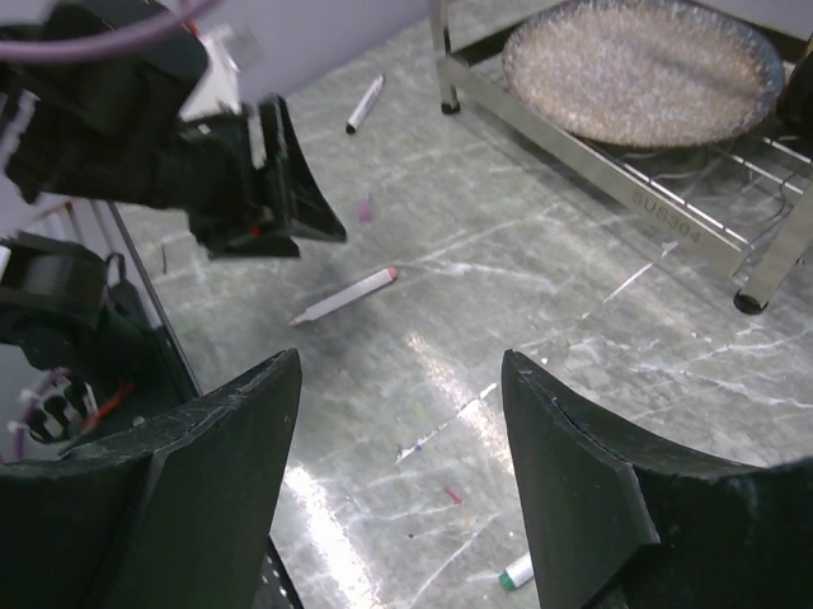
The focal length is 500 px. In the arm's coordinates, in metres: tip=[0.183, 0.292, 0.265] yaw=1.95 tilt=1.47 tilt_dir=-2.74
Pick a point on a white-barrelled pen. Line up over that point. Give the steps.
White-barrelled pen: at (388, 275)
Where the gripper would land: (482, 522)
Offset right in the image ≈ -0.077 m
Offset up in the image ≈ 0.223 m
Image right, in the arm's axes = (cos(yaw), sin(yaw)) = (cos(1.95), sin(1.95)) = (-0.370, 0.929)
Image up, in the arm's axes = (-sin(yaw), cos(yaw)) = (-0.929, -0.370)
Move = offset right · image right + offset up · image up = -0.077 · (-0.370, 0.929) + 0.223 · (-0.929, -0.370) = (-0.179, -0.154) m
New position = tip + move = (0.183, 0.292) + (-0.179, -0.154) = (0.004, 0.138) m
Length of the move = √((-0.179)² + (-0.154)²) = 0.236 m
Already lined up (within 0.02 m)? 0.236 ≥ 0.02, so no
